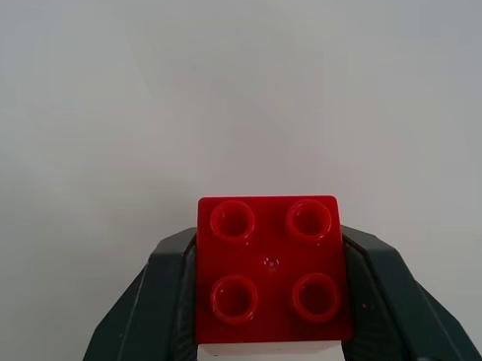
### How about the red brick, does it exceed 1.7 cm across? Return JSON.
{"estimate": true}

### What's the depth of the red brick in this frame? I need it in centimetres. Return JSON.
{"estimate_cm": 8.1}

